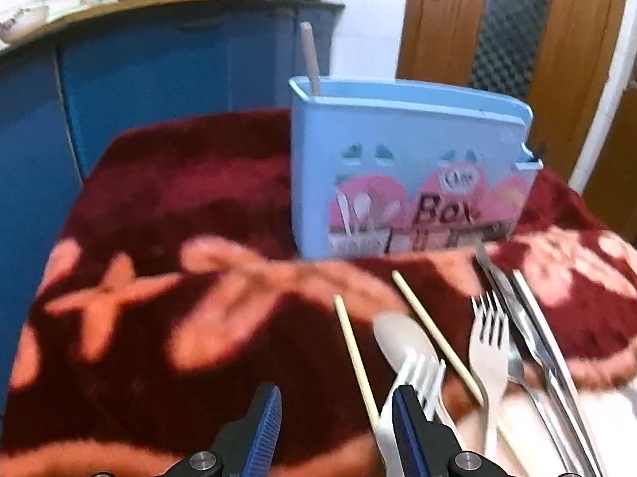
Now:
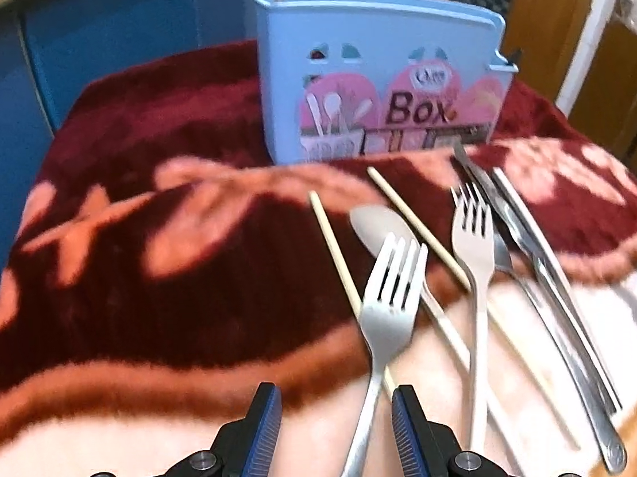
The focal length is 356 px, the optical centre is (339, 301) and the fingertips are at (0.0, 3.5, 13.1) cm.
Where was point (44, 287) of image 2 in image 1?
[66, 357]
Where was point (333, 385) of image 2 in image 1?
out of view
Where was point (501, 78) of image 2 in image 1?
[526, 176]
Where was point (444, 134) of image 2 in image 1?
[468, 232]
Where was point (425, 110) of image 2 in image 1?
[451, 211]
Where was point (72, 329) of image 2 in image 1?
[94, 406]
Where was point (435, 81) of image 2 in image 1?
[463, 183]
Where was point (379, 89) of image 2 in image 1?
[408, 191]
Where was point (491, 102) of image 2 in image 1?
[515, 199]
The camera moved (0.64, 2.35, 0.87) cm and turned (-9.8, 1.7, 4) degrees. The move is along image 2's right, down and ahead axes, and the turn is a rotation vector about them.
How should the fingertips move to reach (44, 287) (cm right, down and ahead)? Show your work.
In image 1: (66, 357)
Lens distortion: too large to triangulate
Depth by eye ≈ 15.0 cm
Right of the camera ≈ -16.8 cm
Down from the camera ≈ -0.8 cm
From the fingertips = (right, down, depth) − fingertips = (-16.8, -0.8, 15.0) − (0.0, 3.5, 13.1) = (-16.8, -4.3, 1.9) cm
Would closing now pinch that exact spot? no
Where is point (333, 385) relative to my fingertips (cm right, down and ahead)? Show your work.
In image 1: out of view, so can't triangulate
Depth by eye ≈ 13.9 cm
Right of the camera = (x − centre x) × depth ÷ focal length = (333 − 339) × 13.9 ÷ 356 = -0.2 cm
Down from the camera = (y − centre y) × depth ÷ focal length = (385 − 301) × 13.9 ÷ 356 = 3.3 cm
From the fingertips = (right, down, depth) − fingertips = (-0.2, 3.3, 13.9) − (0.0, 3.5, 13.1) = (-0.2, -0.2, 0.8) cm
Would closing now pinch that exact spot? maybe
